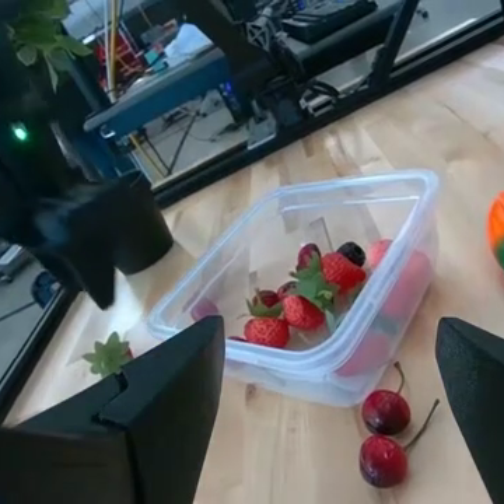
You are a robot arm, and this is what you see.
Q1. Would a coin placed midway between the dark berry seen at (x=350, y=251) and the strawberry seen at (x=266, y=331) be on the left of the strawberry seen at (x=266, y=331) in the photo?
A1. no

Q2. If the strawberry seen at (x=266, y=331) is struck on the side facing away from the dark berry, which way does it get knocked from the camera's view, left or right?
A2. right

